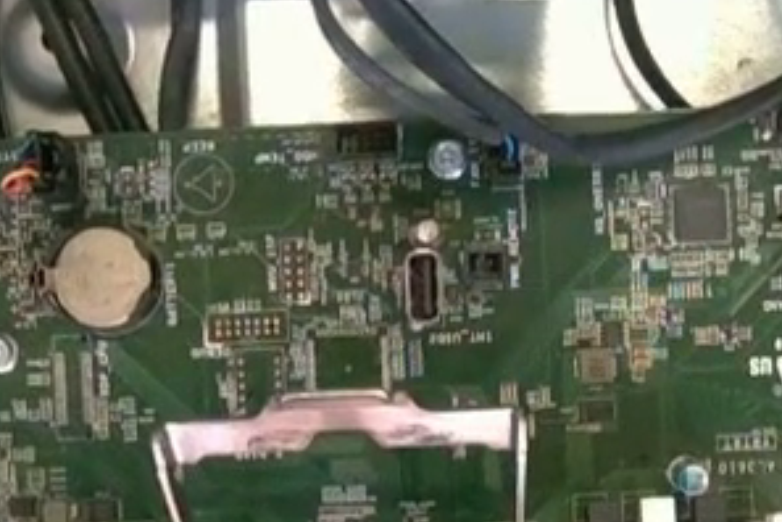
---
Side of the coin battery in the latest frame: left.
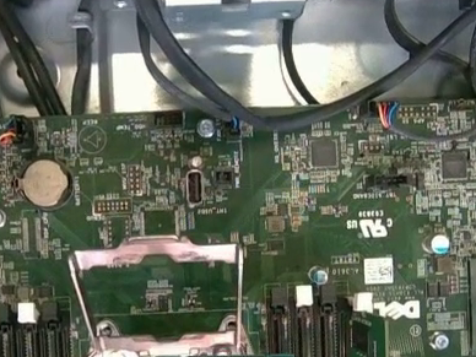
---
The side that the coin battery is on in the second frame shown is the left.
